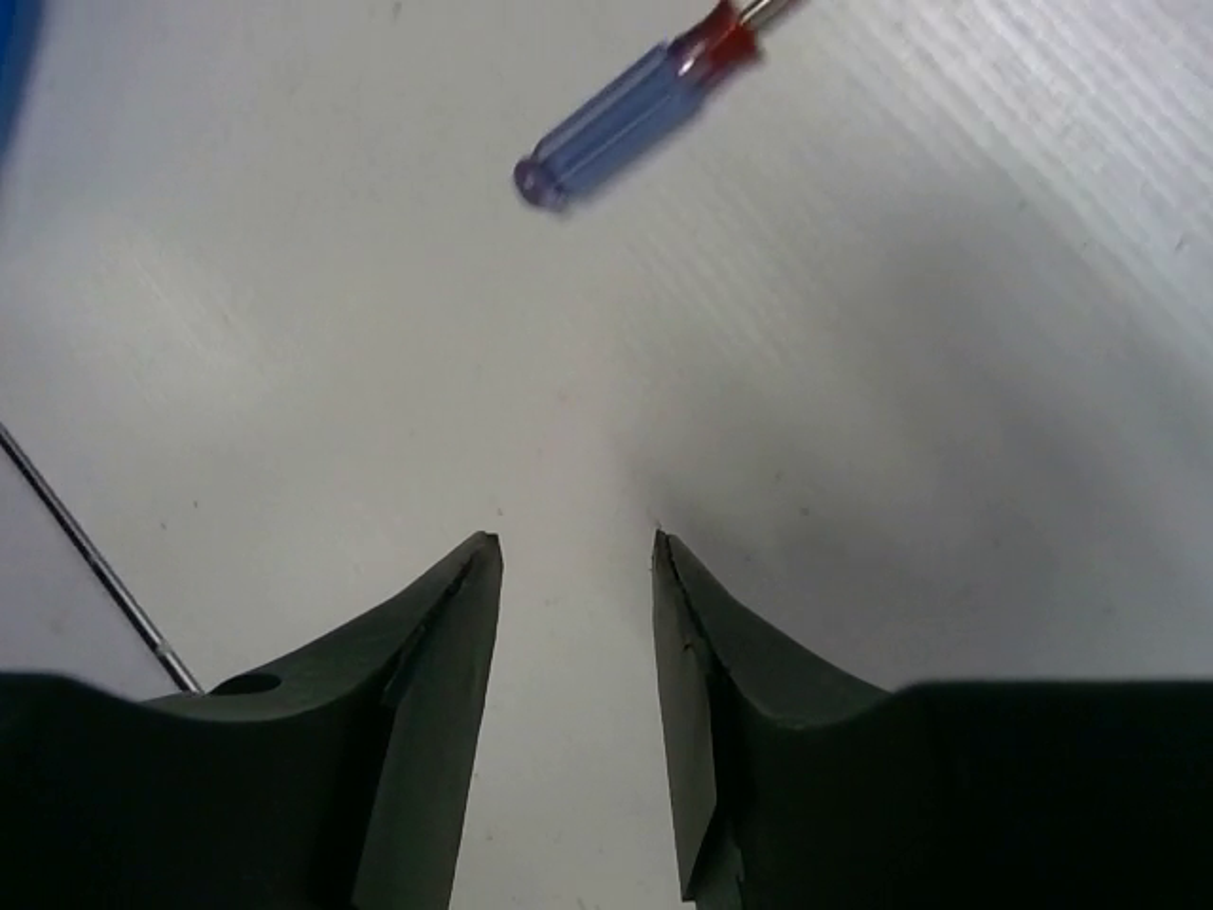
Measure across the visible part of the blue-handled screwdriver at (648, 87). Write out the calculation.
True size ≈ 2.1 cm
Edge pixels: (631, 66), (680, 126)
Size in the image = √((680 − 631)² + (126 − 66)²) = 77 px
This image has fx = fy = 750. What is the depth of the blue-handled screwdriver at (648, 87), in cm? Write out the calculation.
Distance = focal length × true size ÷ size in the image = 750 × 2.1 ÷ 77 = 20.5 cm
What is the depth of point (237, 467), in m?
0.328
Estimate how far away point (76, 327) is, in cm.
35.2
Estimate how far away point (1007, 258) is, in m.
0.171
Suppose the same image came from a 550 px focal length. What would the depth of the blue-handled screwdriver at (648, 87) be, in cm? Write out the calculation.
Distance = focal length × true size ÷ size in the image = 550 × 2.1 ÷ 77 = 15.0 cm
